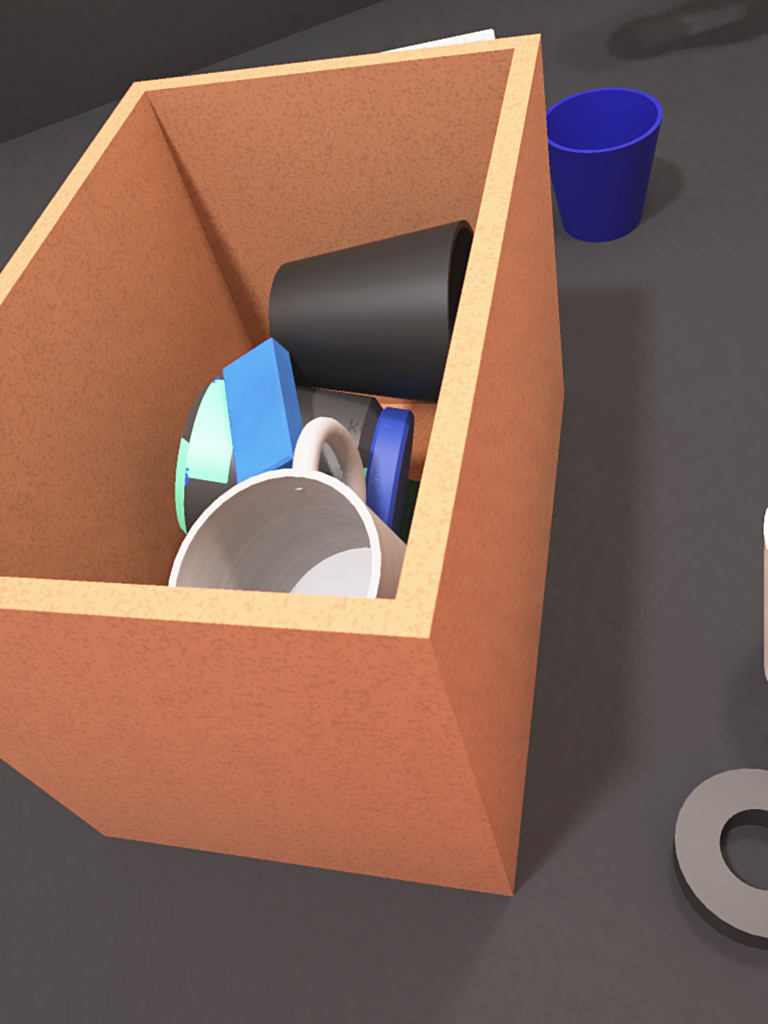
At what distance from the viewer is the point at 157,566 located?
0.455 meters

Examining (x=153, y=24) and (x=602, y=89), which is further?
(x=153, y=24)

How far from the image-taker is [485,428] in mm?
278

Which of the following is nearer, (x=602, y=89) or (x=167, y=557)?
(x=167, y=557)

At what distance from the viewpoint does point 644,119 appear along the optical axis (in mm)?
610

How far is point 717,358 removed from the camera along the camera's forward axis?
21.46 inches

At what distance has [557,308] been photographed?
0.494 meters

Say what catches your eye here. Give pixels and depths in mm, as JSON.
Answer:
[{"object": "block", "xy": [262, 410], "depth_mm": 376}]

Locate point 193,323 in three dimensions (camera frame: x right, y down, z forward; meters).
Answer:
(-0.104, -0.103, 0.484)

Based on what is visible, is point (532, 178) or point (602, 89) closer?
point (532, 178)

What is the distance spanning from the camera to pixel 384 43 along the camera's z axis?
907 mm

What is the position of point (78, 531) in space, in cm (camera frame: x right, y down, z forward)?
(-13.5, 0.9, 39.0)

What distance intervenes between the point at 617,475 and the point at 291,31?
71.8 centimetres

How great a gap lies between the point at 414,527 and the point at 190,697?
9.3 cm

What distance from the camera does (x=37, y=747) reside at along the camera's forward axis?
0.339 metres

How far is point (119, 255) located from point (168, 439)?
9.6 centimetres

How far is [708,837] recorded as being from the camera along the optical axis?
35.9cm

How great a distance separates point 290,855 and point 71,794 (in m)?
0.099
